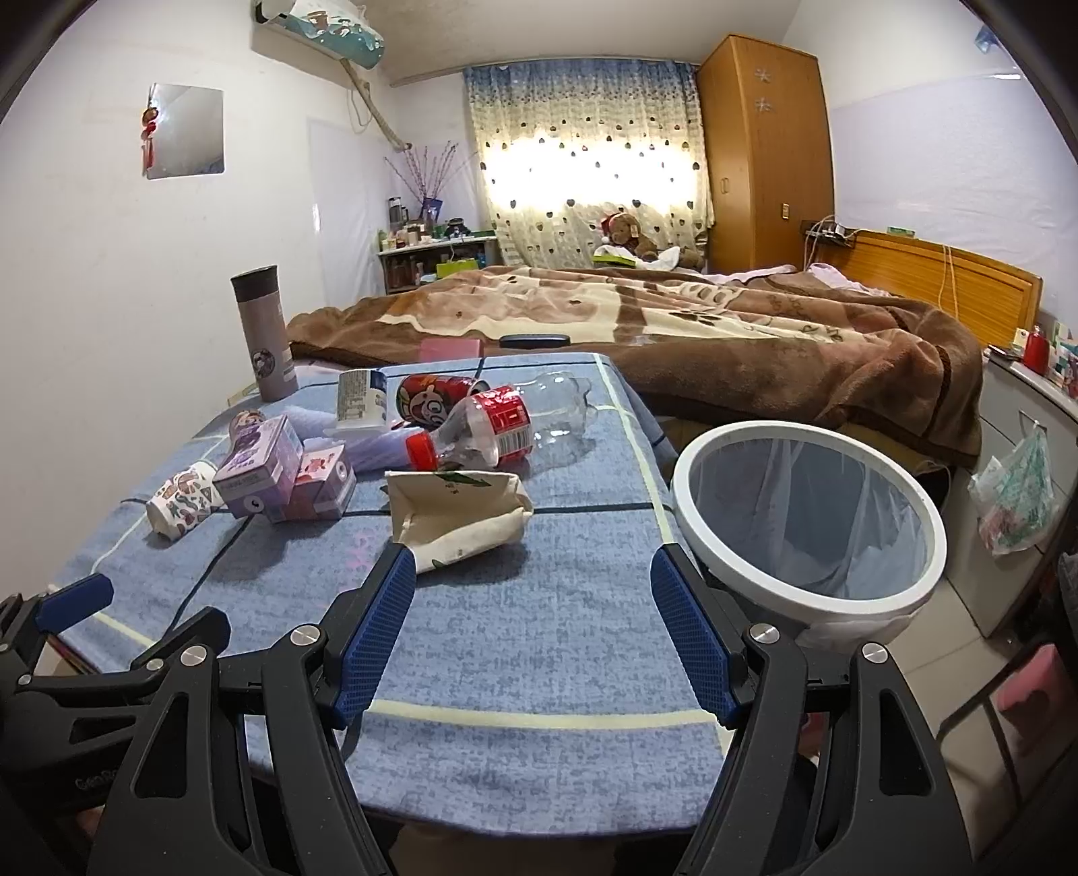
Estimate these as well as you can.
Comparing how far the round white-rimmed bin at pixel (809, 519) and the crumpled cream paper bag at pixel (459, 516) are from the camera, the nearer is the crumpled cream paper bag.
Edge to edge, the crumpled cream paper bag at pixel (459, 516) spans 5.2 cm.
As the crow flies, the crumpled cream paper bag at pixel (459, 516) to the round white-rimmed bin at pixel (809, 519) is 34.9 cm.
